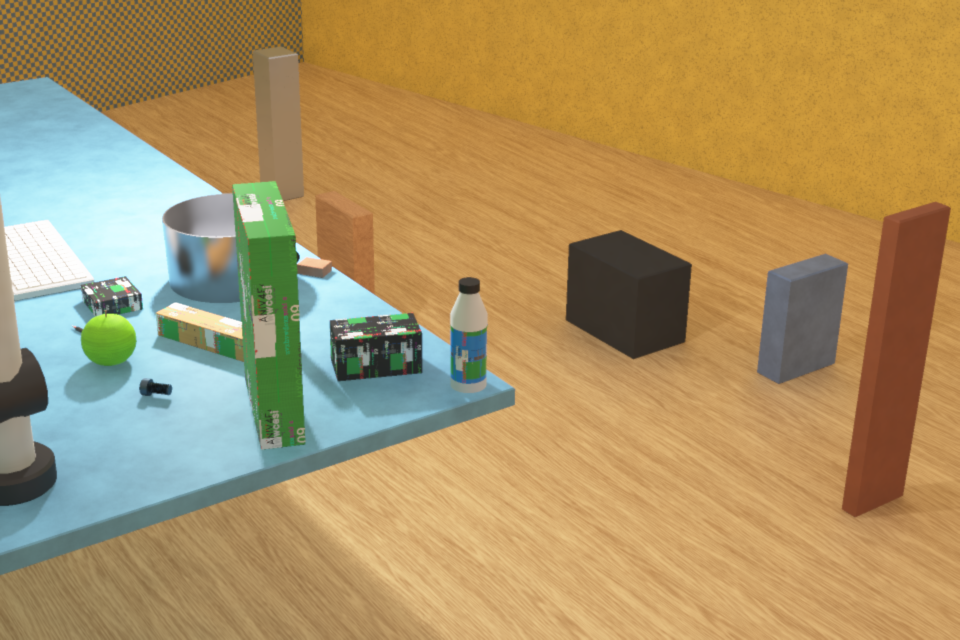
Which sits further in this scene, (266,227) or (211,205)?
(211,205)

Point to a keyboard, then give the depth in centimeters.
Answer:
(42, 262), 235.1 centimeters

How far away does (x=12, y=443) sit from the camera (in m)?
1.70

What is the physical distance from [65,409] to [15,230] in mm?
674

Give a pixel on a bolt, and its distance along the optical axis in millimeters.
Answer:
(154, 387), 1957 millimeters

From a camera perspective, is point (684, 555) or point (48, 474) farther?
point (684, 555)

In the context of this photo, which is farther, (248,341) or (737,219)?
(737,219)

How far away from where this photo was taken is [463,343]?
195.5 cm

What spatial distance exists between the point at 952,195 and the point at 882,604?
2.14 metres

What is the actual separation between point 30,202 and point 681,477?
157.9 centimetres

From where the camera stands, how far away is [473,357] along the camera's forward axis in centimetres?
196.4

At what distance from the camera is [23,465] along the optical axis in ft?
5.65

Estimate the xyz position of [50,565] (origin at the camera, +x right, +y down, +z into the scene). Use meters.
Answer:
(-0.899, 0.514, 2.934)

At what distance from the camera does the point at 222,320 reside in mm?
2105

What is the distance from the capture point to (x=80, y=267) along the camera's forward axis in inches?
92.17

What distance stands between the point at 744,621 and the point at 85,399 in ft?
4.75

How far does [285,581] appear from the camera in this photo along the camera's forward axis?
9.492ft

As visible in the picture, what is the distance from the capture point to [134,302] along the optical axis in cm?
221.4

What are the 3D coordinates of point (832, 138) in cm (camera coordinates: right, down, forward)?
(121.5, -62.6, 482.8)
